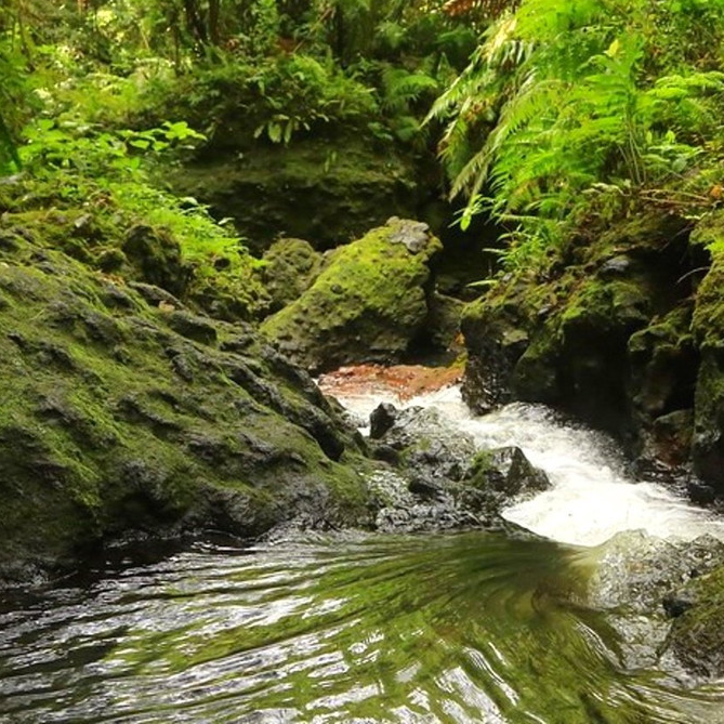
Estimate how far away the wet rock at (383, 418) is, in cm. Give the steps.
Edges: (382, 403), (382, 438)
Actual span ≈ 22.6 cm
Span in the image = 438 - 403 = 35 px
Focal length ≈ 860 px
Depth = focal length · actual span / span in the image = 860 · 22.6 / 35 = 555.3 cm
